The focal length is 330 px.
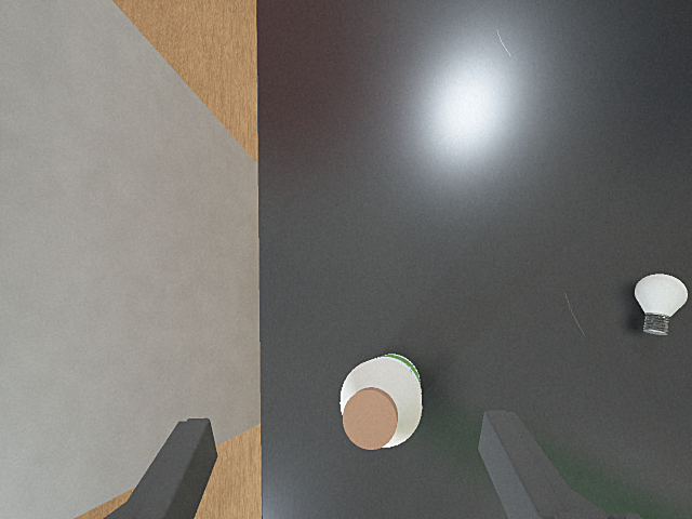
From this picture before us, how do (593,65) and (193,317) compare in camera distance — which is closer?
(593,65)

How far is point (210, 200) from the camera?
0.97 meters

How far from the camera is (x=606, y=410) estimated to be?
1.020ft

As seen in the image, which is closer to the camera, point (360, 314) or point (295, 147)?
point (360, 314)

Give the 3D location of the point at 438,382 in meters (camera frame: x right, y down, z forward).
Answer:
(0.097, 0.129, 0.346)

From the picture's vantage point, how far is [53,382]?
494mm

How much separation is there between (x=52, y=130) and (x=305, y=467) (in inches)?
25.53

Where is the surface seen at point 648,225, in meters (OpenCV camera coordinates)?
(0.314, -0.035, 0.342)

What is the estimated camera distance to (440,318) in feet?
1.19

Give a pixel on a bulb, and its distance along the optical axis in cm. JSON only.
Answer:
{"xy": [660, 301], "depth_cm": 29.7}

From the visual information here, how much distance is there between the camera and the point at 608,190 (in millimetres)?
358

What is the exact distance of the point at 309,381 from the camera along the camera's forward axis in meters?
0.37

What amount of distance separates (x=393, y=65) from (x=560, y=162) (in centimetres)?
25.3

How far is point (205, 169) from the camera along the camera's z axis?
3.183 feet

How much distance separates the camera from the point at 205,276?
2.959 ft

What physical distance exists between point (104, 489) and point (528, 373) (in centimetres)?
68.1

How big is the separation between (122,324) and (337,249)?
48.8 centimetres

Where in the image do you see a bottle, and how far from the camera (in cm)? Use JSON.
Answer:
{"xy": [376, 408], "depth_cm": 18.1}

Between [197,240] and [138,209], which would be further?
[197,240]
